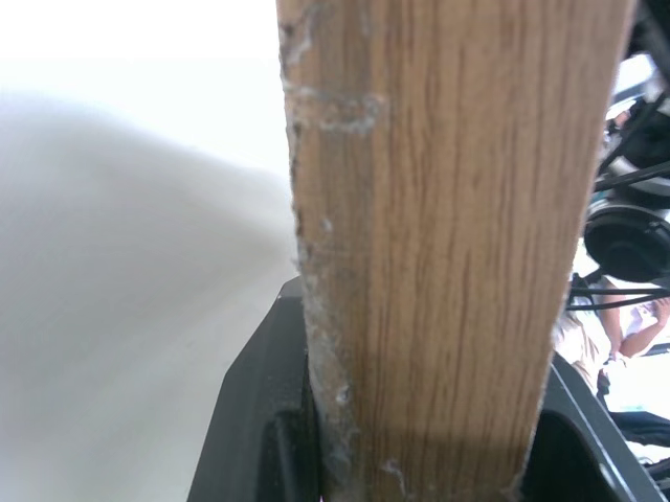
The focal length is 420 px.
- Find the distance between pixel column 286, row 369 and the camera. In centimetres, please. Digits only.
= 6.4
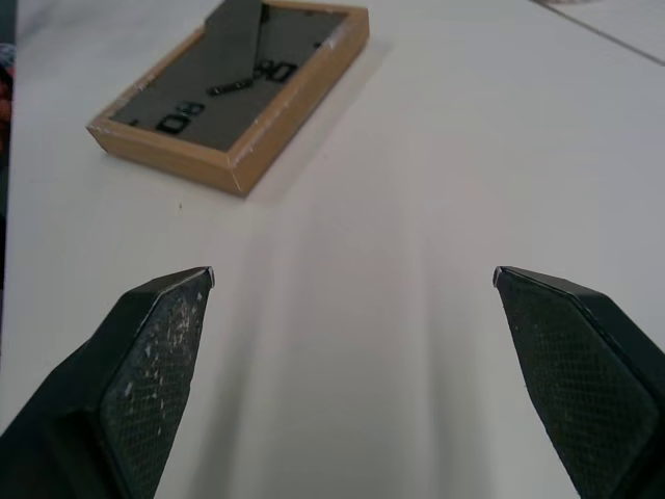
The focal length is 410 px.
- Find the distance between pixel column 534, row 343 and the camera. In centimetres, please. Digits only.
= 8.5
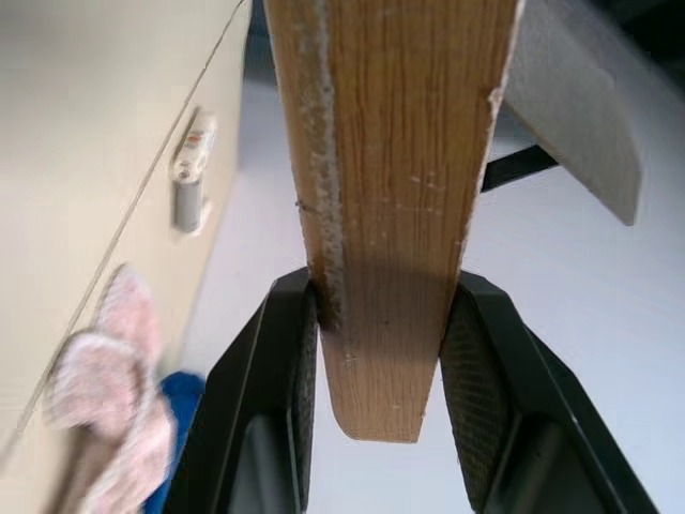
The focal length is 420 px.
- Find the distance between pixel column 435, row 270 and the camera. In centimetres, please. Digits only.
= 7.4
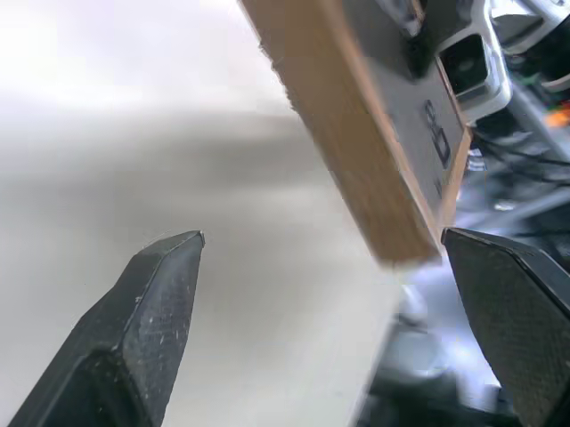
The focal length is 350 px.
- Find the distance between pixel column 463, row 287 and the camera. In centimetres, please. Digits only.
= 9.3
